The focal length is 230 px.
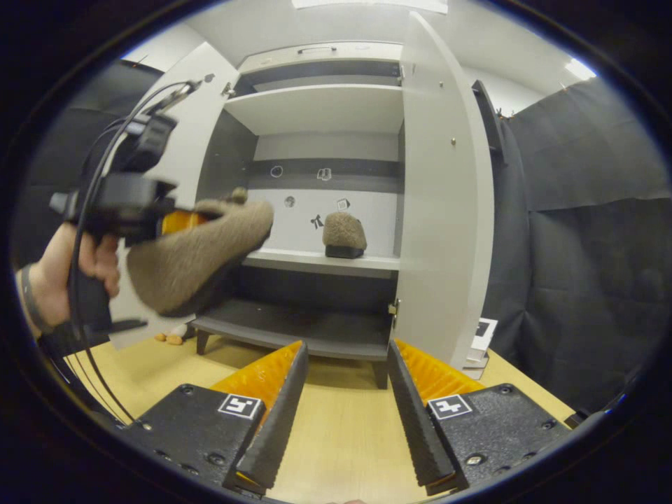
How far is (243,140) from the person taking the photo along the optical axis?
60.3 centimetres

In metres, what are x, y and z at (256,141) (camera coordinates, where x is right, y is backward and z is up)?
(-0.292, -0.686, 0.454)

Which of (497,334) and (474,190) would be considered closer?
(474,190)

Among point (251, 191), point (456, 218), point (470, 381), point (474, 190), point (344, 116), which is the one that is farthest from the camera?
point (251, 191)

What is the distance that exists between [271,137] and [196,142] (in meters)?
0.359

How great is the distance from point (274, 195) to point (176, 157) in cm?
38.3

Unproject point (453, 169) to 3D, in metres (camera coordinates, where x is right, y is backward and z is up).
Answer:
(0.099, -0.160, 0.081)

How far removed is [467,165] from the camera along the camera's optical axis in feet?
0.443

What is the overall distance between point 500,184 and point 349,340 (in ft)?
3.344

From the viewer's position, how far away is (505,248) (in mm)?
821

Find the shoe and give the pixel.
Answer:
(197,255)

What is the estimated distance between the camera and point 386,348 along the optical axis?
0.392m

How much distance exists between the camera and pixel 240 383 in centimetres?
8.7

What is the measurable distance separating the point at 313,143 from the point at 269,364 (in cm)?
73.9

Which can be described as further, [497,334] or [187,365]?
[497,334]

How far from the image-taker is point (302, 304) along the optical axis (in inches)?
25.60

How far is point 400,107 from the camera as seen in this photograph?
0.455 m

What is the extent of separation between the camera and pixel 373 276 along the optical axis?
630mm
